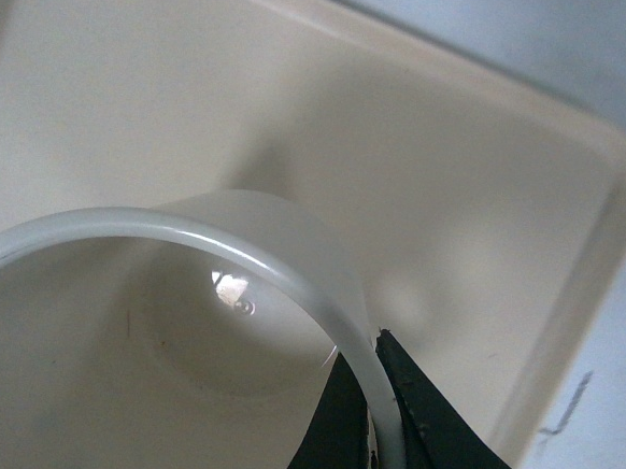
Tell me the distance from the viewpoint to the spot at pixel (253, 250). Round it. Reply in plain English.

It's about 0.07 m away.

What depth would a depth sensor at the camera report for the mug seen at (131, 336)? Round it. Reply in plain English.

Around 0.15 m.

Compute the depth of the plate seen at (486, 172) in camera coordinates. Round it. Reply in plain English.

It's roughly 0.19 m from the lens.

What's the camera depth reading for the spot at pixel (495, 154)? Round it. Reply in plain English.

Maybe 0.19 m.

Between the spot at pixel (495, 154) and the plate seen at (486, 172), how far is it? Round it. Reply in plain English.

My estimate is 0.01 m.

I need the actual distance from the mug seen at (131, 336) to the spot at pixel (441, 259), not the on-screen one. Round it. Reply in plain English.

Around 0.13 m.

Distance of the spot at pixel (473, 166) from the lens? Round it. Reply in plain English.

I'd estimate 0.19 m.

